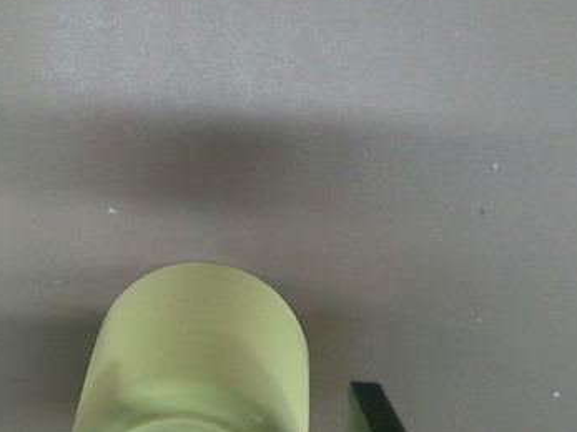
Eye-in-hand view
Point (93, 83) is at a depth of 21 cm.
Point (88, 397) is at a depth of 16 cm.
Point (207, 338) is at a depth of 17 cm.
Point (556, 348) is at a depth of 24 cm.
Point (416, 373) is at a depth of 24 cm.
Point (564, 369) is at a depth of 24 cm.
The distance from the camera to point (398, 200) is 23 cm.
